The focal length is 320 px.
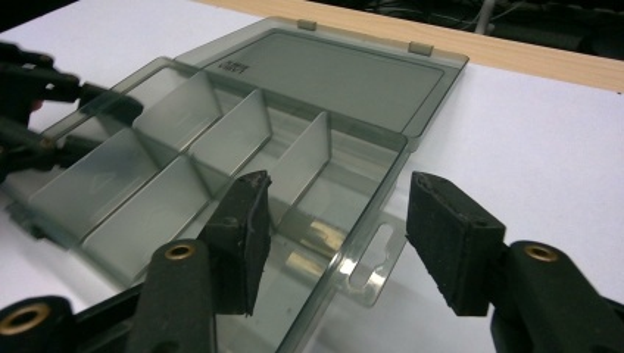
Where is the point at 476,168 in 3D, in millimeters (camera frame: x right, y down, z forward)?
(103, -5, 199)

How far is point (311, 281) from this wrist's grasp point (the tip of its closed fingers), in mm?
69

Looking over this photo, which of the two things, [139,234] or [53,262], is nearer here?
[139,234]

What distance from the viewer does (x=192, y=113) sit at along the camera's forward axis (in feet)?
0.73

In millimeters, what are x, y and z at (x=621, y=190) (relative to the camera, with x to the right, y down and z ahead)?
(176, 8, 181)

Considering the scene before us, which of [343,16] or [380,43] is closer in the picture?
[380,43]

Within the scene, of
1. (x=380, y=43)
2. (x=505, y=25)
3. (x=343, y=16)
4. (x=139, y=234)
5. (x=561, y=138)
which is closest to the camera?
(x=139, y=234)

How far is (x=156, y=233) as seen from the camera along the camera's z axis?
0.17 m

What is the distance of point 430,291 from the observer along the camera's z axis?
155mm

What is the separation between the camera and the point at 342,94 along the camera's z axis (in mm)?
254

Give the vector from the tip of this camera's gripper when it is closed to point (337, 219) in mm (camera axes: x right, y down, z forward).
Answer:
(6, 19, 71)

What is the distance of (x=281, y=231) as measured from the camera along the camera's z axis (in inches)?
6.78

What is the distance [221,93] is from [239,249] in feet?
0.59

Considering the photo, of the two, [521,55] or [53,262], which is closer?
[53,262]

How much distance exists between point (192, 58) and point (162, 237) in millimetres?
195

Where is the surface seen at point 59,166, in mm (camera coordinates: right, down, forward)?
(-147, -5, 186)

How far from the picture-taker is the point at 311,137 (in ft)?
0.58

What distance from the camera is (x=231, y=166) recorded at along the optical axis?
20.6 centimetres

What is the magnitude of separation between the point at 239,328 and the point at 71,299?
0.09 meters

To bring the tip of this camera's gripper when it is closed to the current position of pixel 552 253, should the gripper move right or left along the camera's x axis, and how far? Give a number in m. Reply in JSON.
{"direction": "right", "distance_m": 0.040}

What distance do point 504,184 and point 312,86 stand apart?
15.8cm

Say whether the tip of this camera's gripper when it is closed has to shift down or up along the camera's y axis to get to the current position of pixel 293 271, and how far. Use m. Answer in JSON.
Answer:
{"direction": "down", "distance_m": 0.043}

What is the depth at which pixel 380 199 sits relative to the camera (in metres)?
0.15

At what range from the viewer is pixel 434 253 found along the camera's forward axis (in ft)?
0.28

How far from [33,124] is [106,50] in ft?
0.38

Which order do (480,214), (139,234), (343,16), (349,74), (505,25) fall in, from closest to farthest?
(480,214) → (139,234) → (349,74) → (343,16) → (505,25)

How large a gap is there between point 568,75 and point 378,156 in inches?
8.55
